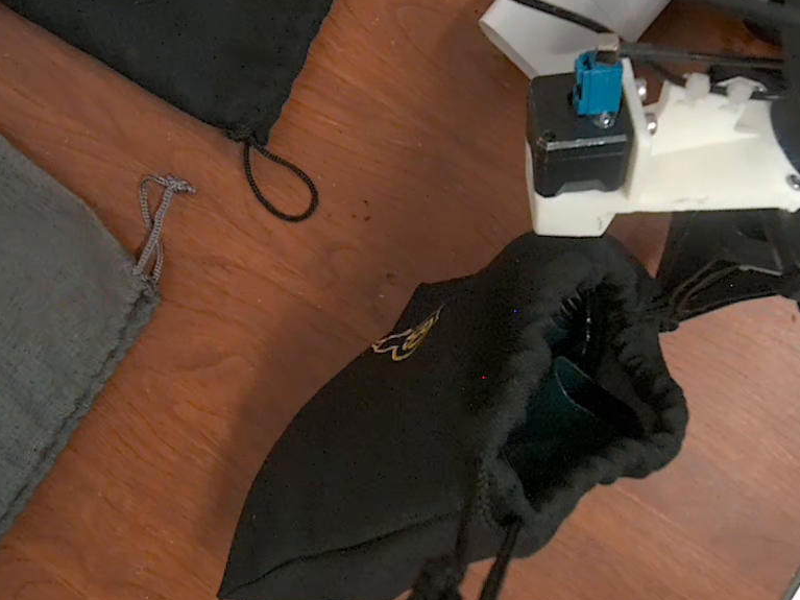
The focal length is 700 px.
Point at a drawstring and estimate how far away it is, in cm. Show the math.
Position in the image: (150, 259)
Edge pixels: (135, 267), (172, 176)
Size in the image = √((172 - 135)² + (267 - 176)²) = 98 px
Real size ≈ 5.4 cm
Depth = focal length × real size / size in the image = 700 × 5.4 / 98 = 38.6 cm
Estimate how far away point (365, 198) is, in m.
0.405
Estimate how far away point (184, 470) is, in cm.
41.0
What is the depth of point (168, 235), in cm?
41.6
